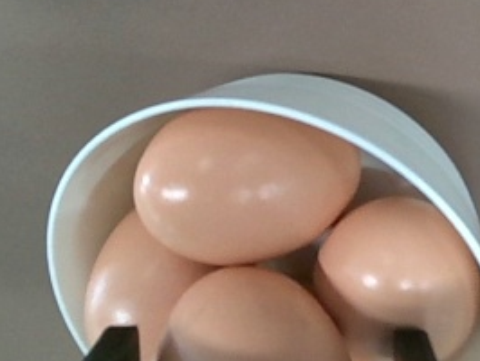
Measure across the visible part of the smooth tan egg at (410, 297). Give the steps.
Actual size ≈ 4.2 cm
Edges: (349, 213), (451, 353)
Apparent size = √((451 - 349)² + (353 - 213)²) = 173 px
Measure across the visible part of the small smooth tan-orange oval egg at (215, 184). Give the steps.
Actual size ≈ 5.0 cm
Edges: (138, 169), (342, 209)
Apparent size = √((342 - 138)² + (209 - 169)²) = 208 px
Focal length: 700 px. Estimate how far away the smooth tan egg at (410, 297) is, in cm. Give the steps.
Distance from the camera = focal length × actual size / apparent size = 700 × 4.2 / 173 = 17.0 cm
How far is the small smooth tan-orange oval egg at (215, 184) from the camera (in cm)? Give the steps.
Distance from the camera = focal length × actual size / apparent size = 700 × 5.0 / 208 = 16.8 cm
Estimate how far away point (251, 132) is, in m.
0.162
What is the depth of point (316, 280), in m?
0.175
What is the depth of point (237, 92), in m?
0.165
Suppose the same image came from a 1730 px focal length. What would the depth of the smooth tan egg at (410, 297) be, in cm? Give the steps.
Distance from the camera = focal length × actual size / apparent size = 1730 × 4.2 / 173 = 42.0 cm
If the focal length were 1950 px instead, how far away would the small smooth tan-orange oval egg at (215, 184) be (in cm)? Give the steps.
Distance from the camera = focal length × actual size / apparent size = 1950 × 5.0 / 208 = 46.9 cm
